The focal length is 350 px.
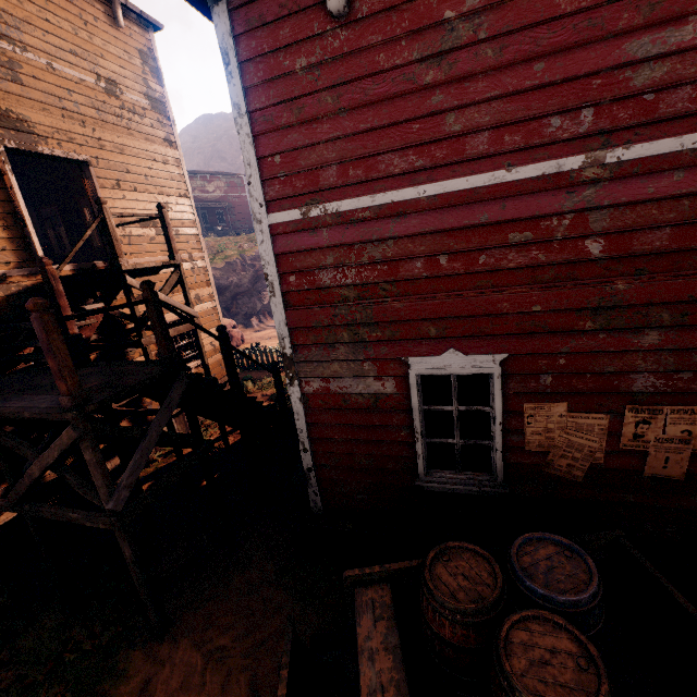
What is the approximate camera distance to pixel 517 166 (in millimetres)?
3033

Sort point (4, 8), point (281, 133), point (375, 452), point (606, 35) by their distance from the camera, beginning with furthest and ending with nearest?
point (4, 8) > point (375, 452) > point (281, 133) > point (606, 35)

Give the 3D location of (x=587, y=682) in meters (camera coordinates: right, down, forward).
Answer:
(1.41, 1.97, 2.06)

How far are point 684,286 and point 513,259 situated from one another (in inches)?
53.9

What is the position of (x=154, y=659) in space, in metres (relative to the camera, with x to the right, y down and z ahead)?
(-2.46, 3.93, 4.40)

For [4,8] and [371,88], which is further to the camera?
[4,8]

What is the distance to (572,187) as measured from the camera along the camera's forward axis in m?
2.98

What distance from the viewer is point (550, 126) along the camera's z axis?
9.49ft

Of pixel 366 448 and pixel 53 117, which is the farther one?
pixel 53 117

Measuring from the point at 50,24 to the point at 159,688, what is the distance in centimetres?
1178

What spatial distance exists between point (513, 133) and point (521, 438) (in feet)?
9.73

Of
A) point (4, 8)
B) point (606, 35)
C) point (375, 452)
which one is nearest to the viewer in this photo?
point (606, 35)

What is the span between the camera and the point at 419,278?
3.58 metres

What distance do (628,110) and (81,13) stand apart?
438 inches

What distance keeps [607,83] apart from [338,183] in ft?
7.54

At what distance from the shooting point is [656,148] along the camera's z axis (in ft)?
8.96

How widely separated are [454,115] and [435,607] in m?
4.05

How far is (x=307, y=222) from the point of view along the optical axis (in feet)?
12.3

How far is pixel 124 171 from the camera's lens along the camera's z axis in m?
8.62

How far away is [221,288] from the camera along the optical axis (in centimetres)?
2508

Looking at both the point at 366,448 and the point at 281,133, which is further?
the point at 366,448

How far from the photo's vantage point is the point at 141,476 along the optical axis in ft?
27.7

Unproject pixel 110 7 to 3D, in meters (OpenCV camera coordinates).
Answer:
(-5.76, -8.27, 8.44)
